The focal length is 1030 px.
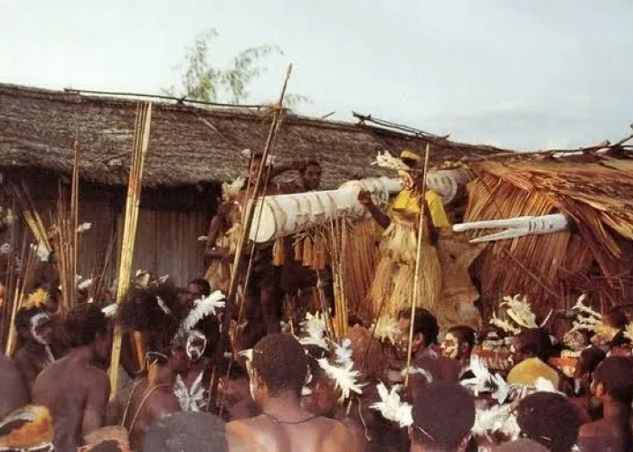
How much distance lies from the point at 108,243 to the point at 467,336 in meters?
3.66

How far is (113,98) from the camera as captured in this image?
8945 millimetres

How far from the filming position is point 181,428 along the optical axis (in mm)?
3373

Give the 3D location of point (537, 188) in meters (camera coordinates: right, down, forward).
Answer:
(1.44, -0.25, 6.71)

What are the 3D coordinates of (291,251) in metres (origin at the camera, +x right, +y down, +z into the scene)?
(-0.16, 0.16, 6.50)

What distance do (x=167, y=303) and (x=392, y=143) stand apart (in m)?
6.08

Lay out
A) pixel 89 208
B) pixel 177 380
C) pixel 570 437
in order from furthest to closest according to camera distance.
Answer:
pixel 89 208, pixel 177 380, pixel 570 437

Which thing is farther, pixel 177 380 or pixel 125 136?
pixel 125 136

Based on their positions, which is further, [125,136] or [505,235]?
[125,136]

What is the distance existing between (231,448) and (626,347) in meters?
2.77

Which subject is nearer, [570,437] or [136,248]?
[570,437]

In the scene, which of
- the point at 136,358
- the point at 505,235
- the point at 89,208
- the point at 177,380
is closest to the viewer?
the point at 177,380

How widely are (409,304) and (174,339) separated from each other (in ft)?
7.58

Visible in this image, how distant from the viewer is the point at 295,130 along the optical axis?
966 cm

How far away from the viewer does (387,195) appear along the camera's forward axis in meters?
6.85

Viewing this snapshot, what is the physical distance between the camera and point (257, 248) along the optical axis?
21.4 ft

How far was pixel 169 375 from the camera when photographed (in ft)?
13.5

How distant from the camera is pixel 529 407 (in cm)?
349

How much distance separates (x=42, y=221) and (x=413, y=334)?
3.54 meters

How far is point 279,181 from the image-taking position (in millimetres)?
8273

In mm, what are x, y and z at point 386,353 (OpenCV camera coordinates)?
(378, 685, 5543)

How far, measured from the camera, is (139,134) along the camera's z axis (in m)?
4.70

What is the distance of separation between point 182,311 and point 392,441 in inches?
40.3
